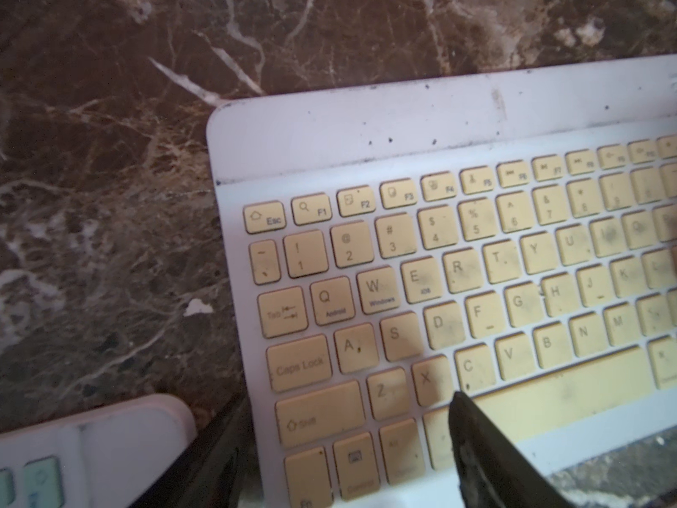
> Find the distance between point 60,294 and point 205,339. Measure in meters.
0.047 m
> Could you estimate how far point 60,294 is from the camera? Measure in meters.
0.095 m
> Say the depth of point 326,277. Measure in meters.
0.101 m
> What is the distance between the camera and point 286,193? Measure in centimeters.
10.2 cm
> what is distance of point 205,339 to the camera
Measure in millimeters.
99 mm
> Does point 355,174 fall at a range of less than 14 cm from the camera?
Yep
